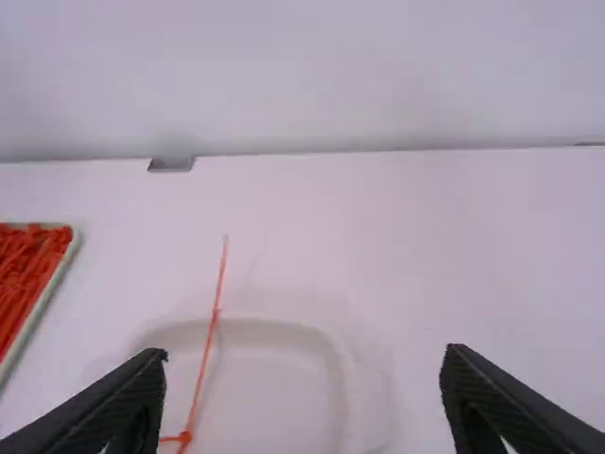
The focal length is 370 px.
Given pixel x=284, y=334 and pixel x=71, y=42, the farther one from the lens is pixel x=71, y=42.
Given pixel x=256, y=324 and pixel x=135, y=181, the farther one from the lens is pixel x=135, y=181.
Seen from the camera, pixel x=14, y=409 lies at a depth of 31.9 centimetres.
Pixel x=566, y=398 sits 29.7 centimetres from the camera.
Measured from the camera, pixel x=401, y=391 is 30.9 centimetres away.
